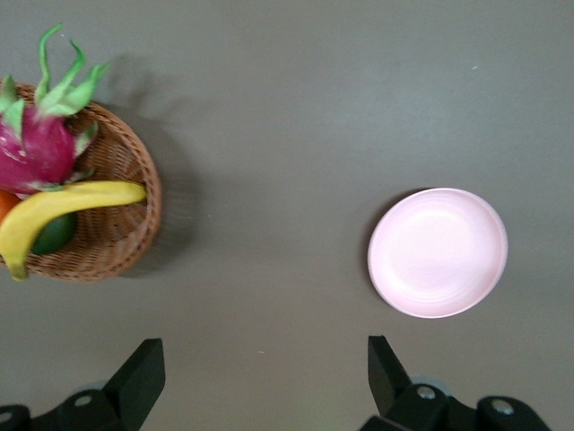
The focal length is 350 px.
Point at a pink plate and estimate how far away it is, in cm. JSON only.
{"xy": [439, 246], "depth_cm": 51.3}
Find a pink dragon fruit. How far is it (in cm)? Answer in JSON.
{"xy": [40, 152], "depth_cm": 39.8}
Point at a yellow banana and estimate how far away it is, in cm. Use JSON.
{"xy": [27, 219], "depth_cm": 41.9}
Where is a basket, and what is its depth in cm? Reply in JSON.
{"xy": [114, 235], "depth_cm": 50.9}
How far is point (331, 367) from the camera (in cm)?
56.2
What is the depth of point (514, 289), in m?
0.529
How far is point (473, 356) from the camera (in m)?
0.553
